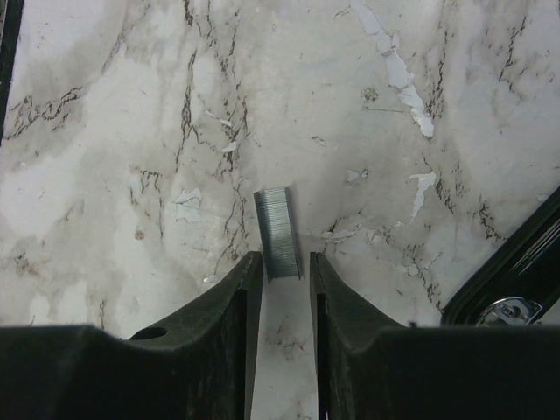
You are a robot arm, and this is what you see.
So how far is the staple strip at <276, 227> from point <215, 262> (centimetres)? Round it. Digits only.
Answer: 3
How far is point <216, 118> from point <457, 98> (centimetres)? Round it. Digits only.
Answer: 9
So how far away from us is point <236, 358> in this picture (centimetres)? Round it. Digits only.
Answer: 9
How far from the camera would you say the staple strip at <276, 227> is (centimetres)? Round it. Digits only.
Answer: 15
